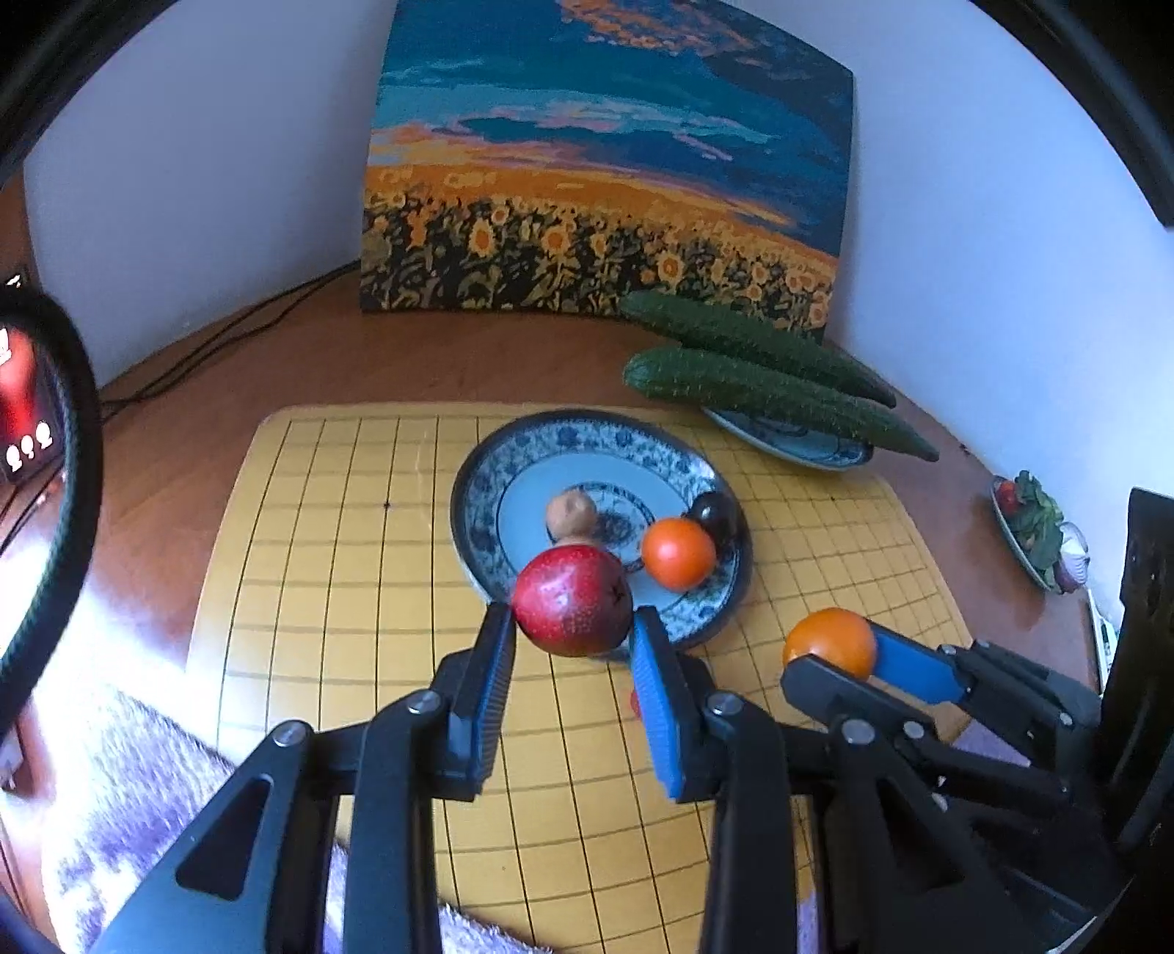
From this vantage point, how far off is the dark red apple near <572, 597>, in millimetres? 106 mm
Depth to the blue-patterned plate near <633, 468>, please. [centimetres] 24.9 cm
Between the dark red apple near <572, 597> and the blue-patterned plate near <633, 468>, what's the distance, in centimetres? 15.3 cm
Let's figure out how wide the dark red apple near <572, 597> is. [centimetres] 3.1 cm
